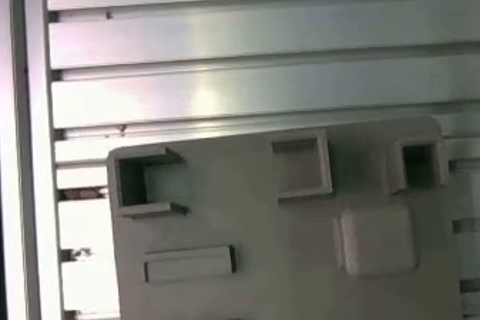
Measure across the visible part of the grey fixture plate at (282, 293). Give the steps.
Actual span ≈ 21.8 cm
Edge pixels: (120, 310), (458, 275)
Apparent span = sqrt((458 - 120)^2 + (310 - 275)^2) = 340 px
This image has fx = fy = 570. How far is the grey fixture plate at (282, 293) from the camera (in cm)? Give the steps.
Distance = focal length * actual span / apparent span = 570 * 21.8 / 340 = 36.5 cm
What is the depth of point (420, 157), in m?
0.344
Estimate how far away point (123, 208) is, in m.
0.322
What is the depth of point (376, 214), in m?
0.225
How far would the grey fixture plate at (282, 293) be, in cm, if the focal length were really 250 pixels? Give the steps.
Distance = focal length * actual span / apparent span = 250 * 21.8 / 340 = 16.0 cm
